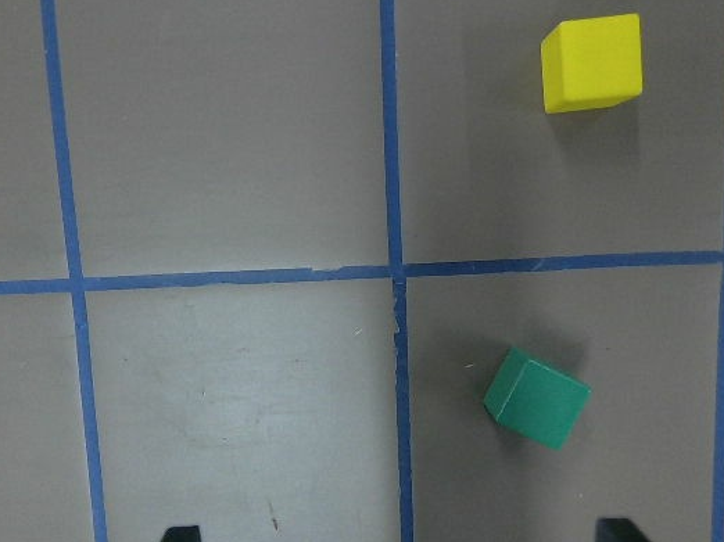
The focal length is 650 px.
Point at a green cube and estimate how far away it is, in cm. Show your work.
Pixel: (538, 401)
Edges: (494, 378), (575, 420)
Span in pixels = sqrt((575 - 494)^2 + (420 - 378)^2) = 91 px
Real span ≈ 6.3 cm
Distance = focal length * real span / span in pixels = 650 * 6.3 / 91 = 45.0 cm
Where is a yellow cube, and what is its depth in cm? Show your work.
Pixel: (591, 57)
Edges: (543, 69), (639, 58)
Span in pixels = sqrt((639 - 543)^2 + (69 - 58)^2) = 97 px
Real span ≈ 6.0 cm
Distance = focal length * real span / span in pixels = 650 * 6.0 / 97 = 40.2 cm
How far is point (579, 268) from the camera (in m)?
0.476
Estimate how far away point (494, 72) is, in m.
0.454
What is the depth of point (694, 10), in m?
0.444
